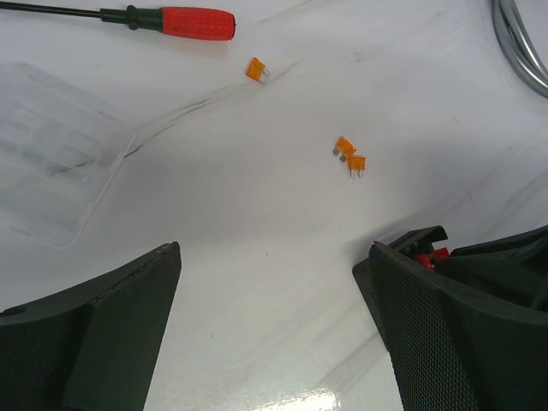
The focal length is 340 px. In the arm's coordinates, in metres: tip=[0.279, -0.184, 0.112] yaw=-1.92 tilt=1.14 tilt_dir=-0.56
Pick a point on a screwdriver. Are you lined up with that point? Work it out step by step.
Screwdriver: pixel (199, 23)
Spot straight below the gripper: (206, 260)
Error right in the picture: about -0.019 m
Error up in the picture: about 0.179 m
Picture right, in the arm's axes = (cos(yaw), sin(yaw)) = (cos(-1.92), sin(-1.92)) = (-0.342, -0.940)
Picture up, in the arm's axes = (-sin(yaw), cos(yaw)) = (0.940, -0.342)
Move = error right * picture right + error up * picture up = -0.019 * (-0.342, -0.940) + 0.179 * (0.940, -0.342) = (0.175, -0.043) m
New position = tip + move = (0.279, -0.184) + (0.175, -0.043) = (0.454, -0.227) m
Distance to move = sqrt(0.175^2 + (-0.043)^2) = 0.180 m
Lined up (within 0.02 m)? 0.180 >= 0.02, so no
